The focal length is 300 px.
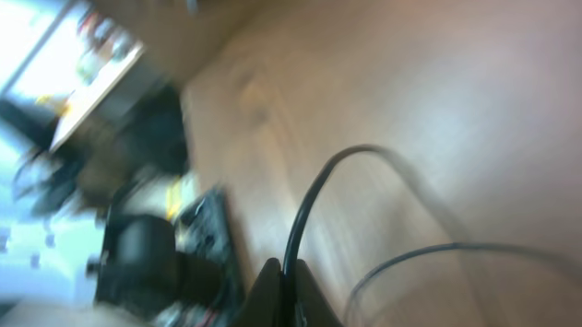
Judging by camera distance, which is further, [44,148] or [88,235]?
[44,148]

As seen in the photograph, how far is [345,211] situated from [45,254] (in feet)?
0.898

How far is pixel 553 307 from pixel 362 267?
0.142 meters

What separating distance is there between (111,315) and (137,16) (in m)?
0.599

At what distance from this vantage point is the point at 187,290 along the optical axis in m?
0.303

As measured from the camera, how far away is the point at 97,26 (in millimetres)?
1616

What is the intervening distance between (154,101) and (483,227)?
84.98 inches

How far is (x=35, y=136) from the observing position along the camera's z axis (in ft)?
6.404

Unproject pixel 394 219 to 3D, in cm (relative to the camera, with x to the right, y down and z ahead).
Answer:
(10.3, 5.6, 29.8)

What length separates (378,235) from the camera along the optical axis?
300mm

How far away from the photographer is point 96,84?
1803 mm

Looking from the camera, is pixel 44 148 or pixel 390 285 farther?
pixel 44 148

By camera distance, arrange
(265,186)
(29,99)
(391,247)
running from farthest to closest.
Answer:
(29,99) > (265,186) > (391,247)

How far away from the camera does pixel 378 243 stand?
0.973 ft

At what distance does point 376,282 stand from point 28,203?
9.200 feet

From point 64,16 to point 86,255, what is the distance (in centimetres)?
219.9

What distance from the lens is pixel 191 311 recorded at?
311mm

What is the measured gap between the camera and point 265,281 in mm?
74

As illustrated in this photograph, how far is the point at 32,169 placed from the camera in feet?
6.956

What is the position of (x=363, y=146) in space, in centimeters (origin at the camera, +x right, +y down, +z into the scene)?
(8.7, -2.0, 35.8)

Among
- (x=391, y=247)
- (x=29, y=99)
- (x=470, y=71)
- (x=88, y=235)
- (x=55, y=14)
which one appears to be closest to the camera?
(x=88, y=235)

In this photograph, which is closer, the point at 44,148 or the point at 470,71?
the point at 470,71

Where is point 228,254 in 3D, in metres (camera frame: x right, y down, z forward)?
(-0.079, 0.116, 0.378)
